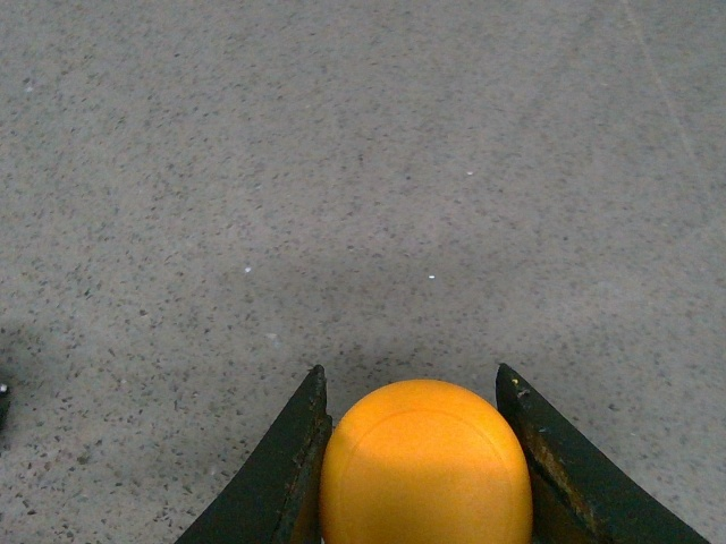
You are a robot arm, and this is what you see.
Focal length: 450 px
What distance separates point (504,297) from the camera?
0.226 metres from the camera.
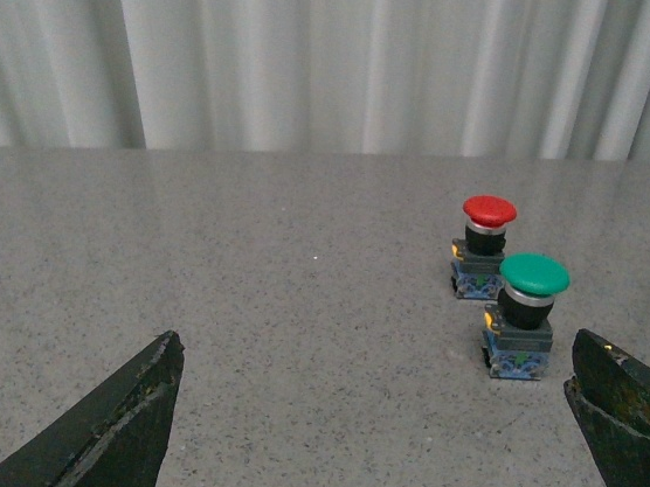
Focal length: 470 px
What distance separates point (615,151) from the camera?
0.651 metres from the camera.
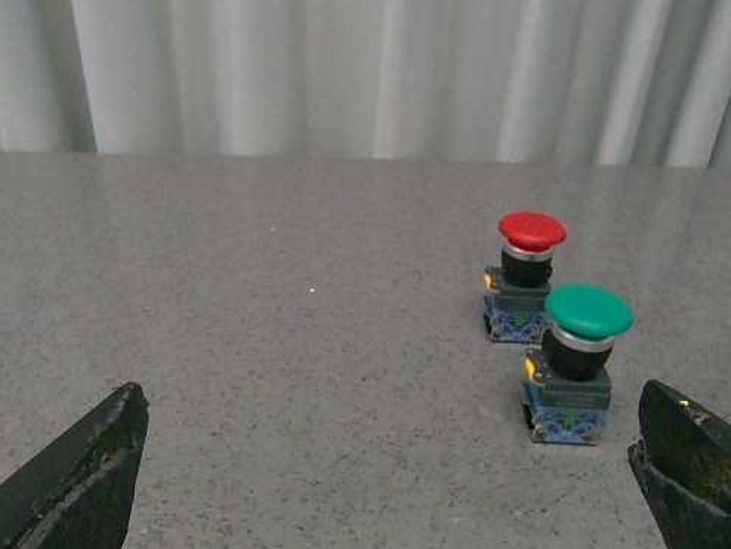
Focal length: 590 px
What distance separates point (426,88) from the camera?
0.638 metres from the camera.
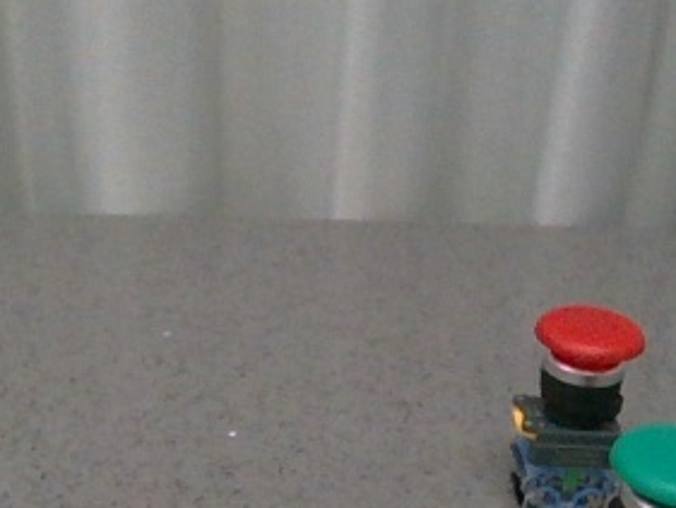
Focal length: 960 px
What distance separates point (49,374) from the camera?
0.446 metres from the camera.
